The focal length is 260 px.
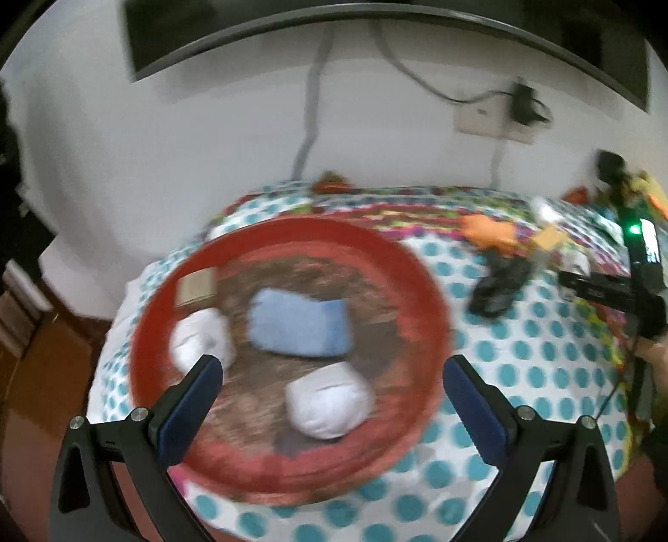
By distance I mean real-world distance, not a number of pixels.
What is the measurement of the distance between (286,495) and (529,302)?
1.016 ft

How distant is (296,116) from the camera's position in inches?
15.19

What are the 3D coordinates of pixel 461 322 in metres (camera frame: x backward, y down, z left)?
(-0.245, 0.053, -0.132)

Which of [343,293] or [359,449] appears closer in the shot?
[359,449]

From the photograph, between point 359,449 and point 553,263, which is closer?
point 359,449

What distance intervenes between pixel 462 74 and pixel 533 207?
255 millimetres

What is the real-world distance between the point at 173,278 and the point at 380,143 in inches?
15.03

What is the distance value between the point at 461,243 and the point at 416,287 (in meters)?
0.126

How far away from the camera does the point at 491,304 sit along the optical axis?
0.221 m

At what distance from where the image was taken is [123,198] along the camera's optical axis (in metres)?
0.495

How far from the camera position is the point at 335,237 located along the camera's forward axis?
344mm

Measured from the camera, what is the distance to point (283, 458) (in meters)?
0.167

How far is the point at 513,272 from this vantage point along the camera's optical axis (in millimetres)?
243

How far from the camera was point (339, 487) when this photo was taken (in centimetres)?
12.1

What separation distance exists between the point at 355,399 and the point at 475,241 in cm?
24.9

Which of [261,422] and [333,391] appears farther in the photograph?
[261,422]

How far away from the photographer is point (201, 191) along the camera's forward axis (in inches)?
19.29

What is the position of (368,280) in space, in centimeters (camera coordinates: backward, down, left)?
(-29.9, 1.1, -4.0)

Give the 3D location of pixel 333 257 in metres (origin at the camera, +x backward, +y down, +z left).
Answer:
(-0.334, -0.018, 0.001)

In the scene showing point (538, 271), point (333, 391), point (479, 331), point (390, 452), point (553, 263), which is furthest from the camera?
point (553, 263)

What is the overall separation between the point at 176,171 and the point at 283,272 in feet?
1.209

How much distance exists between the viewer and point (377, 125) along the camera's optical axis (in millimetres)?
389

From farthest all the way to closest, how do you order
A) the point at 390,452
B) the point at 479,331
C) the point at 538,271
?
the point at 538,271 → the point at 479,331 → the point at 390,452
